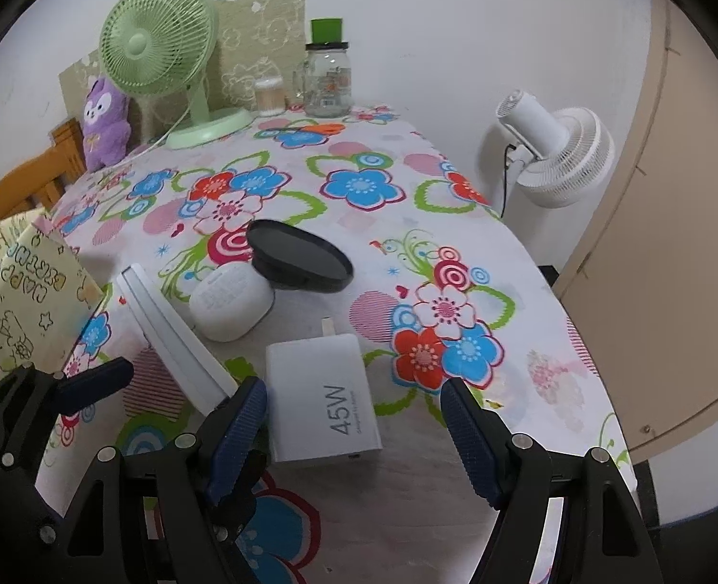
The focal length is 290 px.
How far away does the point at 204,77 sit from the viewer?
0.359 meters

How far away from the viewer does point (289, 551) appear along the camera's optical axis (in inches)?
3.56

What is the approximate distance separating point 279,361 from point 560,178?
0.622 m

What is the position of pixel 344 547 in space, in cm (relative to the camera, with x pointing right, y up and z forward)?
(-0.6, -11.3, 9.4)

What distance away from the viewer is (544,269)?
1150 millimetres

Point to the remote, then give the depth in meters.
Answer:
(174, 332), 0.116 meters

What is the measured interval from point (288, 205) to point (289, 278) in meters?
0.106

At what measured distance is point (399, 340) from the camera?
16.8 centimetres

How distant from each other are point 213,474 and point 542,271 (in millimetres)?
1418

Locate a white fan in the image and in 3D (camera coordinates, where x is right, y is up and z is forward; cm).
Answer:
(556,146), at (42.9, 32.2, 47.5)

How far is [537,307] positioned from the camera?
0.186m

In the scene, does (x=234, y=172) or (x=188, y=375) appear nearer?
(x=188, y=375)

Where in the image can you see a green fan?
(160,41)

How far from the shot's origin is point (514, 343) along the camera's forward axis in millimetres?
166

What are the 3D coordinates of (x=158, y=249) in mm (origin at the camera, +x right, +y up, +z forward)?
(-181, 41, 219)

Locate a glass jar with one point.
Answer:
(329, 79)

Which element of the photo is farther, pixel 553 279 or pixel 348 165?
pixel 553 279

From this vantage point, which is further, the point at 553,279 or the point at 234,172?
the point at 553,279

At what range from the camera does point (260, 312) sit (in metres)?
0.167

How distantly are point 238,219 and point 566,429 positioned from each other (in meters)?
0.296

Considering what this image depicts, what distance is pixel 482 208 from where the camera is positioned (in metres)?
0.266

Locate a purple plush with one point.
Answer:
(103,122)

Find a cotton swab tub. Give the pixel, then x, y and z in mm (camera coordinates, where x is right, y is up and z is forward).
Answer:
[270, 98], at (-165, 369, 450)
